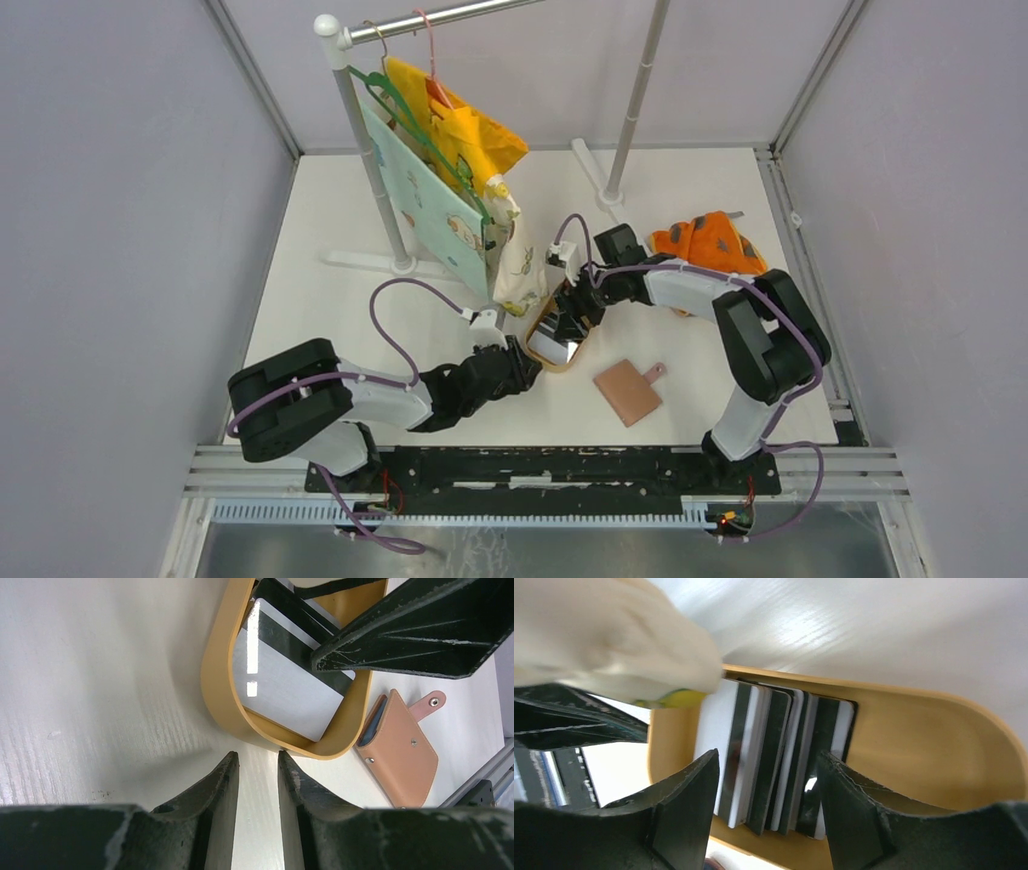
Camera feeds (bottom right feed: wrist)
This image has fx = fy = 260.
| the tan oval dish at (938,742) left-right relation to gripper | Right. |
